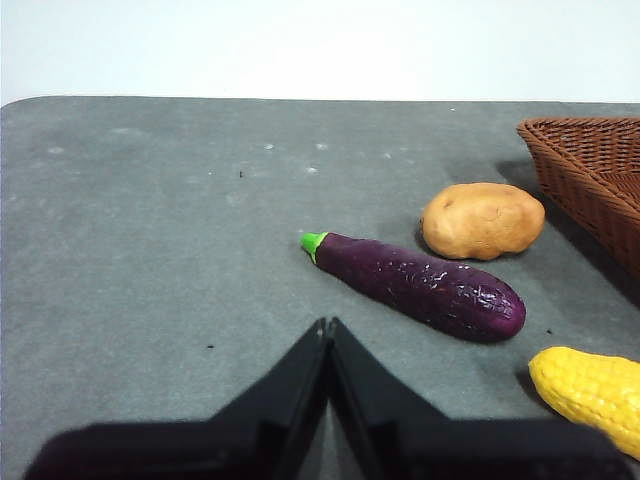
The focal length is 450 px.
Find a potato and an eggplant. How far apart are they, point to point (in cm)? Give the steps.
Potato: pixel (483, 220), depth ≈ 34.4 cm
Eggplant: pixel (458, 299), depth ≈ 27.8 cm
Offset across the image ≈ 6.4 cm
Depth offset = 34.4 - 27.8 = 6.6 cm
Straight-line distance = √(offset across the image² + depth offset²) = √(6.4² + 6.6²) = 9.2 cm
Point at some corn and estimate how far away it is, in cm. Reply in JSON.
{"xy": [592, 389], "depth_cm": 22.3}
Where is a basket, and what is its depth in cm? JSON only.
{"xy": [581, 167], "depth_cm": 38.0}
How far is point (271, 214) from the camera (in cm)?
42.2
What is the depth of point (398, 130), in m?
0.627
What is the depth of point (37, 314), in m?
0.299
